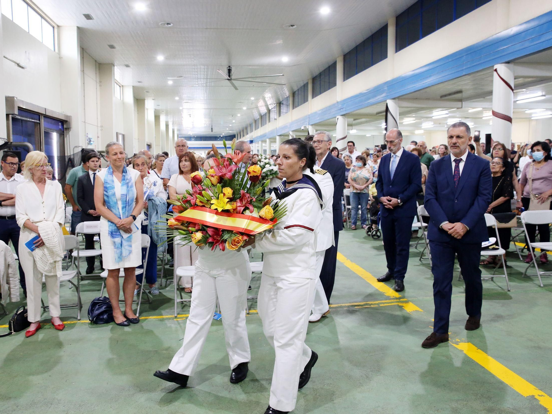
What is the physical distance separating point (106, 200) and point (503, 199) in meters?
5.19

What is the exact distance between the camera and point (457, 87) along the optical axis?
11947 millimetres

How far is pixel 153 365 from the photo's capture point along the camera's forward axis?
2988 millimetres

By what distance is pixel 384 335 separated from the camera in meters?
3.48

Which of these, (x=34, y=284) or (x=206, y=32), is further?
(x=206, y=32)

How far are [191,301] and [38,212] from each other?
1.98 m

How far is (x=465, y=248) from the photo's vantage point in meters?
3.25

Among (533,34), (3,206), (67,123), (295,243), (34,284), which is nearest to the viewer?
(295,243)

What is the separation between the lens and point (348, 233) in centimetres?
870

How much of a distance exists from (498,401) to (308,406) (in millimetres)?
1200

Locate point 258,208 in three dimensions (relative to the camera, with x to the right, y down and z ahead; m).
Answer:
(-0.10, 0.01, 2.28)

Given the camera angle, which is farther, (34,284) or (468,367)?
(34,284)

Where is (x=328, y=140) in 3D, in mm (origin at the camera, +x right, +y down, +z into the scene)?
(513, -650, 3874)

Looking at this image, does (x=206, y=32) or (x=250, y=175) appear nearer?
(x=250, y=175)

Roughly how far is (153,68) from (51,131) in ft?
22.6

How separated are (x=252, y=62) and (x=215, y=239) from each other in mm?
15315

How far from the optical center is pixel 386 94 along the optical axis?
12.9 m

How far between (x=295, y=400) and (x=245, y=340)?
623 mm

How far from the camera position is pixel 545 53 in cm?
815

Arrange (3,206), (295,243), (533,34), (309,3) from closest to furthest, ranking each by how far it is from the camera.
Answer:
(295,243), (3,206), (533,34), (309,3)

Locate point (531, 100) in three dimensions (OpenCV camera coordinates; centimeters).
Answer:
(1116, -465, 1743)

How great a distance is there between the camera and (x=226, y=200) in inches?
88.0

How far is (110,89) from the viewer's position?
629 inches
